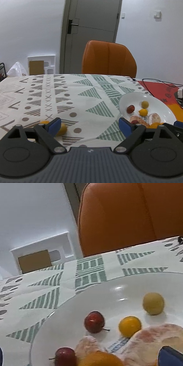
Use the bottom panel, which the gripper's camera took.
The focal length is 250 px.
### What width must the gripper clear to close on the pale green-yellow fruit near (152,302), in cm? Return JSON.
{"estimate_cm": 2.7}

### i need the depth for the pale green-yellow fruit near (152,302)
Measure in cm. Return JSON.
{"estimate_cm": 27.9}

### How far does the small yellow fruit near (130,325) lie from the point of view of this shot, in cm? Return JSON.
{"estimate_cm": 25.8}

